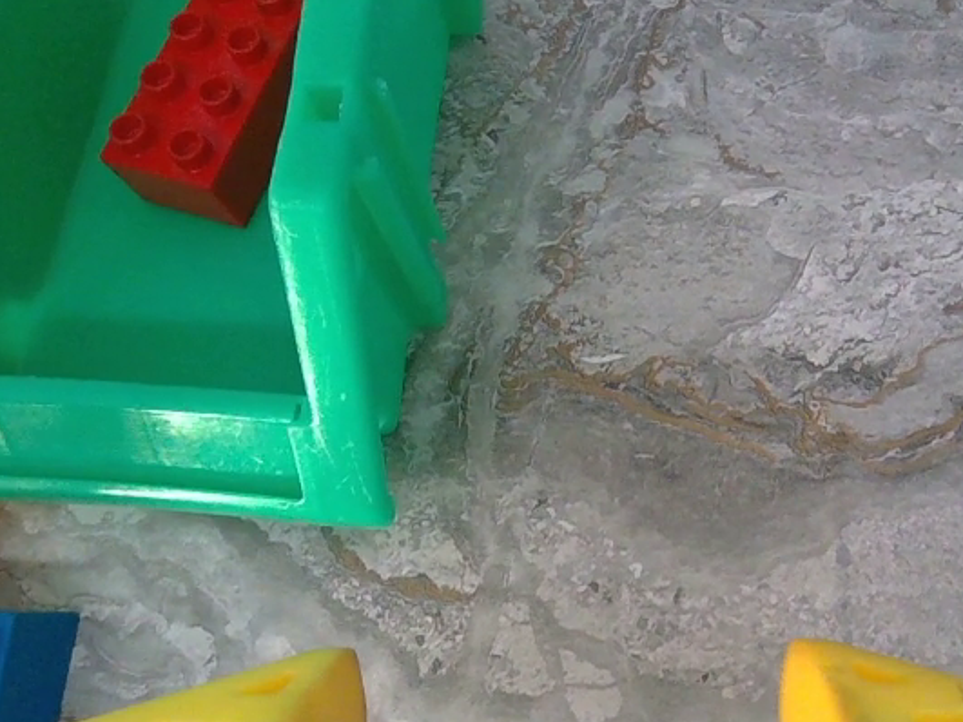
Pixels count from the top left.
Prompt: what sideways direction should the blue lego at 28,646 move in to be centred in the image horizontally? Answer in JSON.
Response: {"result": "right"}

Prompt: After the gripper moves 10 cm in its pointing direction, are the fingertips beyond the point level with the blue lego at 28,646? Answer in JSON.
Response: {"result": true}

